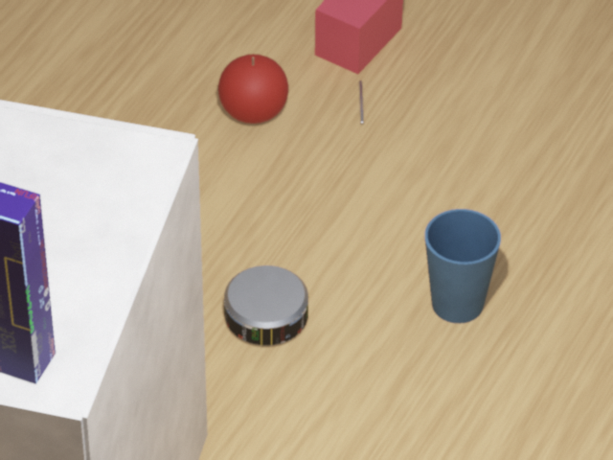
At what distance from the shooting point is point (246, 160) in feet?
8.84

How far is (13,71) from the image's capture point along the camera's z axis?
279.0 cm

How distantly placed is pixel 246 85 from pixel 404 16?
10.33 inches

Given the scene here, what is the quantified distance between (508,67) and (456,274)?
0.41 meters

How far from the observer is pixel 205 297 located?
2558mm

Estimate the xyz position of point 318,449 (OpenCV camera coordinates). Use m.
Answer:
(0.012, 0.212, 2.422)

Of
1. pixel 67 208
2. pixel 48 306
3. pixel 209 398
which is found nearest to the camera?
pixel 48 306

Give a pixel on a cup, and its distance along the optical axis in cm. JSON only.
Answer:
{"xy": [461, 263], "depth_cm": 245.6}

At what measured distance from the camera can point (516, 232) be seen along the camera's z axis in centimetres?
262.4

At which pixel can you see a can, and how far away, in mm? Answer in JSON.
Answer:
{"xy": [266, 305], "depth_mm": 2504}

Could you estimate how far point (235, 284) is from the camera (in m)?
2.52

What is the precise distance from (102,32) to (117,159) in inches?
28.77

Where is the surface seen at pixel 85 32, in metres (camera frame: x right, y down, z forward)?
(-0.250, -0.224, 2.836)

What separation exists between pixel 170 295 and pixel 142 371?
87 mm

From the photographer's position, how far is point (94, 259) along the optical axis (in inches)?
80.59

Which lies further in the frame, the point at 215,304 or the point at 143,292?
the point at 215,304

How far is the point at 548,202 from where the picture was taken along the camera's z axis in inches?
104.51

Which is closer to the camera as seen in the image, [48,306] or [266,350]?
[48,306]

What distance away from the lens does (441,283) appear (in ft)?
8.18
